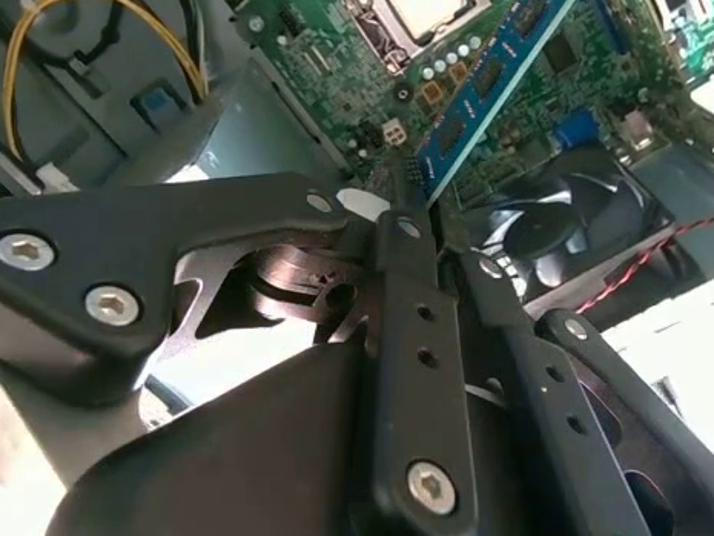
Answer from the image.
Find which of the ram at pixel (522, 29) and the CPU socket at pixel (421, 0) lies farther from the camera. the CPU socket
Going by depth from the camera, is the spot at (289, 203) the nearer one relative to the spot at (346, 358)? nope
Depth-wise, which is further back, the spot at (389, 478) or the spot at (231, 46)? the spot at (231, 46)
